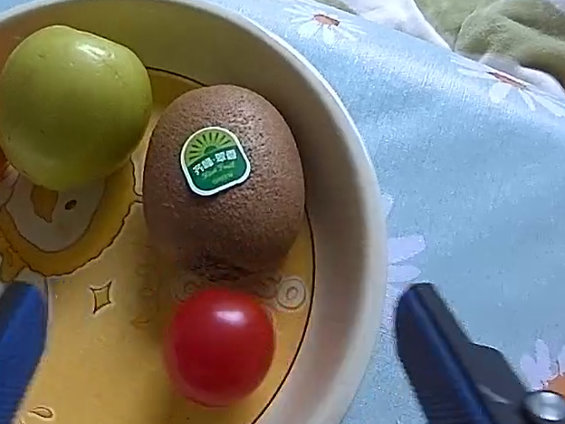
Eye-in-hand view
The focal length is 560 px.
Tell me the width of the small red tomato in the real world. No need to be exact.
approximately 3 centimeters

